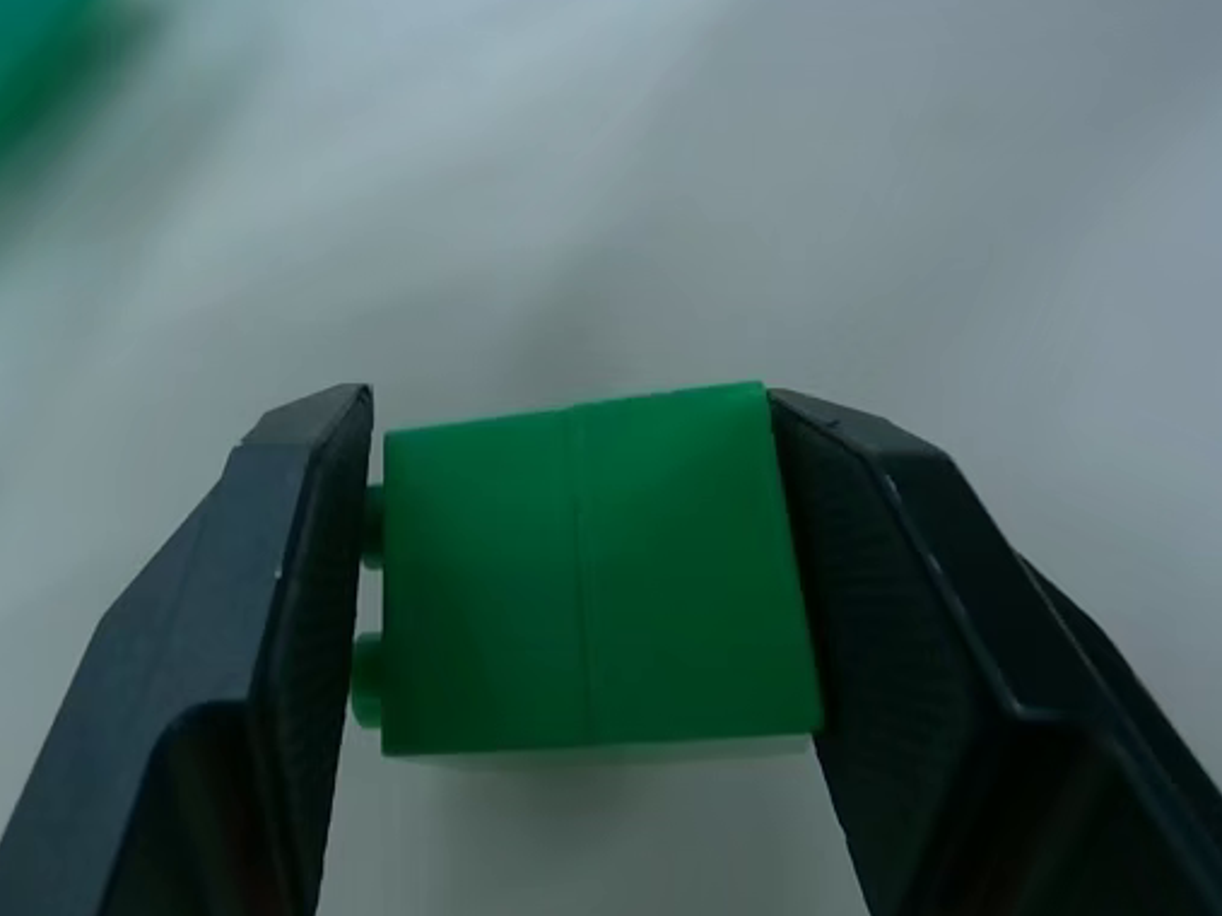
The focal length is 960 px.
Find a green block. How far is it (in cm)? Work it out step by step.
Location: (589, 601)
Endpoints: (383, 585), (797, 558)
Apparent size = √((797 - 383)² + (585 - 558)²) = 415 px
Real size ≈ 3.7 cm
Depth = focal length · real size / apparent size = 960 · 3.7 / 415 = 8.6 cm
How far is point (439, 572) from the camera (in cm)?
8.6
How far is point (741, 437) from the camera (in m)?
0.087
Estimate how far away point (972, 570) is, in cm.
6.4
